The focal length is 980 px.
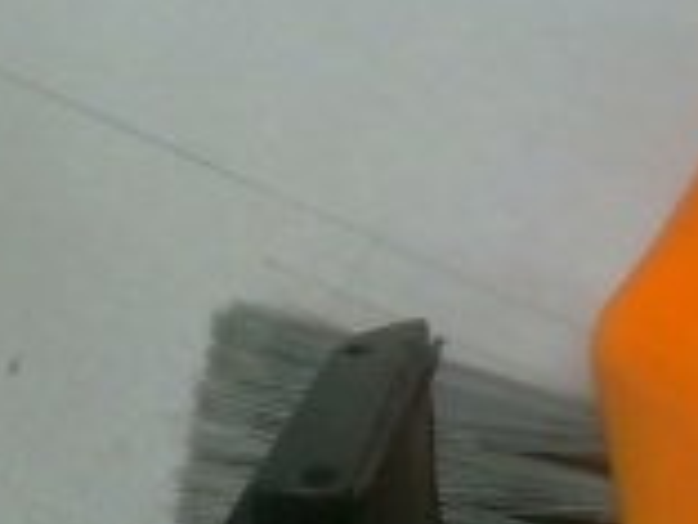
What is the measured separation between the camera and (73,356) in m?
0.18

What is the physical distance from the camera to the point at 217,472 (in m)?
0.16

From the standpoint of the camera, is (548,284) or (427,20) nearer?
(548,284)

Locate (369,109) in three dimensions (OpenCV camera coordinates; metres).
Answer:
(0.005, -0.027, 0.181)

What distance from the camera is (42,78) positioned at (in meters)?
0.22

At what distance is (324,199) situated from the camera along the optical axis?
0.575ft

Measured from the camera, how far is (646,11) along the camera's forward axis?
0.17 m

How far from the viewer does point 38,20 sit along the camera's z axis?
0.745 feet

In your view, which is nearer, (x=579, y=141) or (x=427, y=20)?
(x=579, y=141)

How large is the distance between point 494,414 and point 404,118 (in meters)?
0.06

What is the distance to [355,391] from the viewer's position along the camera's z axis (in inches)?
3.50

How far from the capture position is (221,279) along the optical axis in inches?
6.91

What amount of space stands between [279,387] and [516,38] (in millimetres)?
74

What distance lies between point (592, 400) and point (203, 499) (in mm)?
65

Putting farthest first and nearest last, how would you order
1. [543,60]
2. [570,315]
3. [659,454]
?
[543,60] > [570,315] > [659,454]

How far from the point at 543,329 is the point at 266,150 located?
0.07m

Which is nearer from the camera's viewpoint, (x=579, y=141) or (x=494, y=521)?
(x=494, y=521)

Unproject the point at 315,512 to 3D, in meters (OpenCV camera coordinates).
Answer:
(-0.002, 0.019, 0.072)

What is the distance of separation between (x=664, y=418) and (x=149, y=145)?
0.12 m

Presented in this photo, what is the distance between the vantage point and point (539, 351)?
0.477 ft

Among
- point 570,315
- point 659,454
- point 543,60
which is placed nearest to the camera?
point 659,454

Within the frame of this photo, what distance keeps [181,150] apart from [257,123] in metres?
0.02

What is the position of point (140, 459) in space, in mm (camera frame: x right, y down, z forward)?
(-33, 32, 166)
